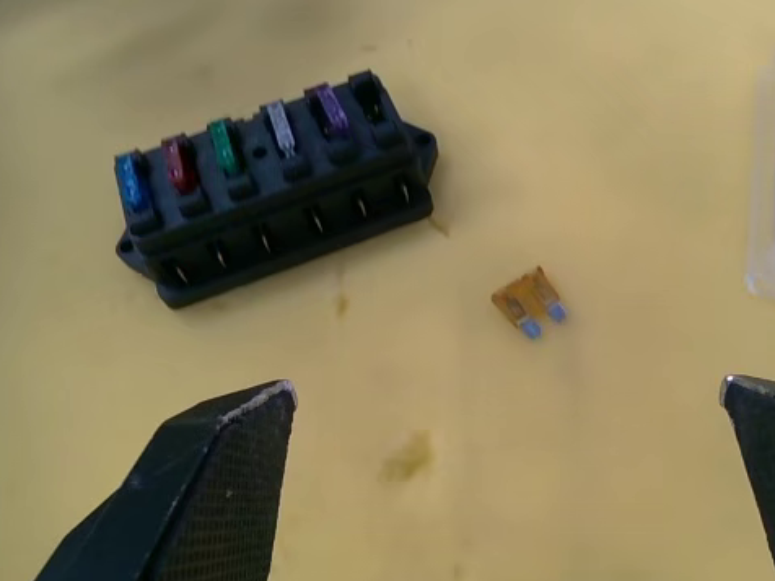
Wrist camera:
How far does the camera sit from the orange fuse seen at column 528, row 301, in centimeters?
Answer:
Approx. 19 cm
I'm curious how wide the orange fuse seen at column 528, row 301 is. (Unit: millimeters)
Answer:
Approx. 18 mm
